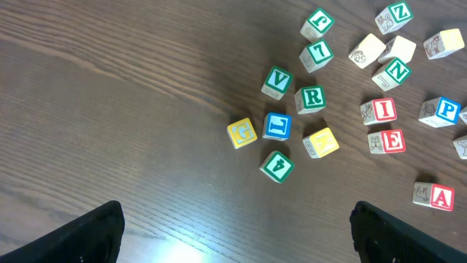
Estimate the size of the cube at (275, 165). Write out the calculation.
Real span ≈ 3.4 cm
Endpoints: (266, 158), (288, 175)
Apparent span = √((288 - 266)² + (175 - 158)²) = 28 px
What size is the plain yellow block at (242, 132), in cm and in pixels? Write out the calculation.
Real span ≈ 3.1 cm
Endpoints: (230, 138), (252, 128)
Apparent span = √((252 - 230)² + (138 - 128)²) = 24 px
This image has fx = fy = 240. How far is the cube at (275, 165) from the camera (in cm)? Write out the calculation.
Depth = focal length × real span / apparent span = 240 × 3.4 / 28 = 29.1 cm
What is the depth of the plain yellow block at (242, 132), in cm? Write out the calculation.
Depth = focal length × real span / apparent span = 240 × 3.1 / 24 = 31.0 cm
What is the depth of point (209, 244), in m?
0.31
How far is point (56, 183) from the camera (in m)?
0.31
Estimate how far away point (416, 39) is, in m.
0.36
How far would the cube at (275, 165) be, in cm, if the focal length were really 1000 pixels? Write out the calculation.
Depth = focal length × real span / apparent span = 1000 × 3.4 / 28 = 121.4 cm
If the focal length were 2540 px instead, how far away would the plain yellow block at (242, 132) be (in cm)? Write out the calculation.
Depth = focal length × real span / apparent span = 2540 × 3.1 / 24 = 328.1 cm
